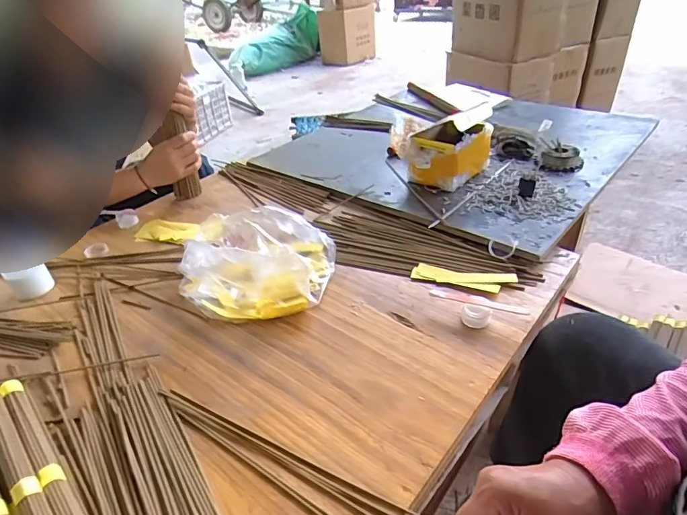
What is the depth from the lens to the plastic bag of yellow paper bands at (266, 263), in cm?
65.4
